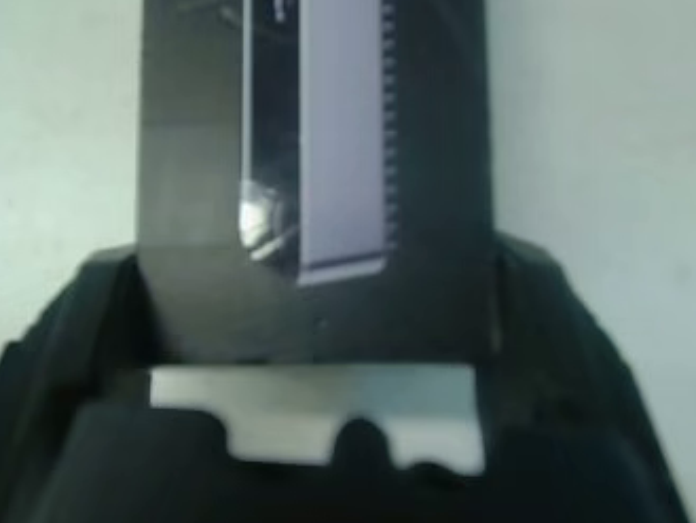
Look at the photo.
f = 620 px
Query: In the actual world, pixel (610, 318) is how far from pixel (123, 168)?
A. 6 centimetres
B. 11 centimetres
Result: B.
Query: depth of pixel (15, 312)
A. 7 centimetres
B. 13 centimetres
Result: B.
Query: which of pixel (45, 115) and pixel (273, 191) does the camera see from farther away
A. pixel (45, 115)
B. pixel (273, 191)
Result: A.
Query: Is pixel (98, 375) more remote from the camera than pixel (123, 168)?
A. No
B. Yes
Result: A.
Query: Find the distance between pixel (610, 318) and the camera.
A. 26 centimetres
B. 8 centimetres
C. 4 centimetres
D. 14 centimetres
Result: D.
Query: Checking: how far is pixel (669, 20) from my camera right now?
A. 31 centimetres
B. 16 centimetres
Result: B.
Query: Not the pixel distance, the real one: how far is pixel (98, 375) from pixel (273, 191) in centimeters?
Result: 4 centimetres.
